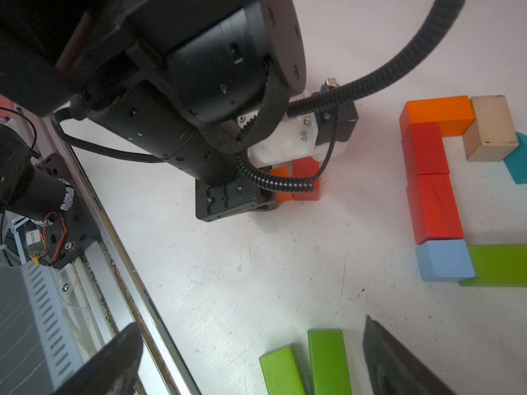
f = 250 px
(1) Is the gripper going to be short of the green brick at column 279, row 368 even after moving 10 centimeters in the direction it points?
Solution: nope
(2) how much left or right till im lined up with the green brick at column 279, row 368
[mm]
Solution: 19 millimeters to the right.
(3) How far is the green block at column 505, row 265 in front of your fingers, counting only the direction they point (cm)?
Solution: 9.9 centimeters ahead.
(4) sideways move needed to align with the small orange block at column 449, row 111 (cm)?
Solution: Roughly 21.0 centimeters to the right.
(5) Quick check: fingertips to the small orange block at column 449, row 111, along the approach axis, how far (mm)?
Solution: 218 millimeters ahead.
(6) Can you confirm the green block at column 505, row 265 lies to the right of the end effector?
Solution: yep
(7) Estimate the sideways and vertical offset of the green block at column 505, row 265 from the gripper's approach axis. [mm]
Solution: Move 209 millimeters to the right and 53 millimeters down.
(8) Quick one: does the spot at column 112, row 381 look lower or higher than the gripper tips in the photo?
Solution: The spot at column 112, row 381 is lower in the photo.
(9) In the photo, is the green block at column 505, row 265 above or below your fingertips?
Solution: The green block at column 505, row 265 appears above the fingertips in the photo.
